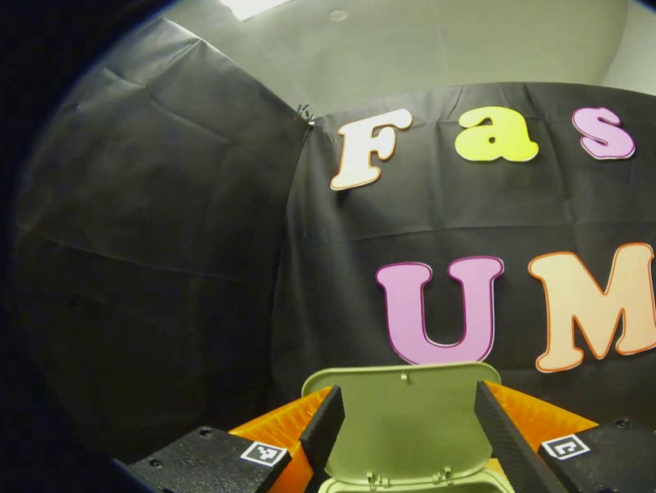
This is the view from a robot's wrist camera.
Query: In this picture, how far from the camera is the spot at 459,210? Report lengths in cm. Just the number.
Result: 57.5
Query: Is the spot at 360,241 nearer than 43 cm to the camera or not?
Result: No.
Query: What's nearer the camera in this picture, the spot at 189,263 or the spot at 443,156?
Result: spot at 189,263
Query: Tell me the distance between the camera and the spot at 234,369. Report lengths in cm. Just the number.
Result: 59.9
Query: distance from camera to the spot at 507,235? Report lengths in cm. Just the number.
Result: 49.5
